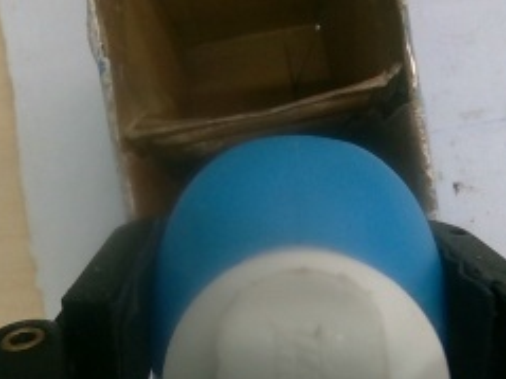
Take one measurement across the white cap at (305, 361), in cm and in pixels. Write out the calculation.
Physical size ≈ 4.0 cm
Edges: (166, 361), (443, 361)
Apparent size = 443 - 166 = 277 px
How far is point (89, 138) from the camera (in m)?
0.339
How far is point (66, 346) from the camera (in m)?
0.072
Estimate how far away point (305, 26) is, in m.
0.318
